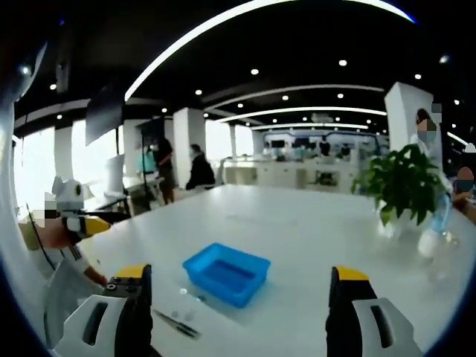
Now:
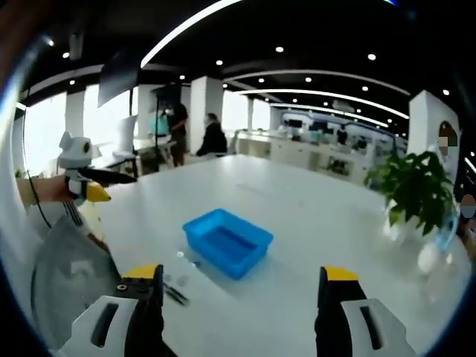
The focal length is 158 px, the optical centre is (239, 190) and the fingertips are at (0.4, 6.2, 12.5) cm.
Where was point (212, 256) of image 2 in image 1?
[214, 289]
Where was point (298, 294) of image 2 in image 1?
[303, 312]
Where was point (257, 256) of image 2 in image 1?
[257, 284]
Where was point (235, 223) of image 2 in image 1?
[232, 255]
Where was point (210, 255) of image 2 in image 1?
[212, 288]
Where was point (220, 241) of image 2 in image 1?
[220, 274]
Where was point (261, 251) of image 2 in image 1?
[260, 278]
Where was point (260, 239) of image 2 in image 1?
[258, 267]
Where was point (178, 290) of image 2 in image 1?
[187, 325]
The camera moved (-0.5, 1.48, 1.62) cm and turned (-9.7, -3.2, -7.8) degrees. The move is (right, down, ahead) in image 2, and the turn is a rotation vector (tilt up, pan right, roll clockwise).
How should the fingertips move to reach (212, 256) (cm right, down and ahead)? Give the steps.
In image 1: (214, 289)
Lens distortion: too large to triangulate
Depth by eye ≈ 29.3 cm
Right of the camera ≈ -5.5 cm
Down from the camera ≈ 13.2 cm
From the fingertips = (right, down, depth) - fingertips = (-5.5, 13.2, 29.3) - (0.4, 6.2, 12.5) = (-5.9, 7.0, 16.8) cm
Between the fingers? no
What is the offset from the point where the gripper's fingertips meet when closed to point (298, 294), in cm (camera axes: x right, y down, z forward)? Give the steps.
In image 1: (303, 312)
Lens distortion: too large to triangulate
Depth by eye ≈ 23.6 cm
Right of the camera ≈ 11.1 cm
Down from the camera ≈ 19.9 cm
From the fingertips = (right, down, depth) - fingertips = (11.1, 19.9, 23.6) - (0.4, 6.2, 12.5) = (10.7, 13.7, 11.1) cm
Between the fingers? no
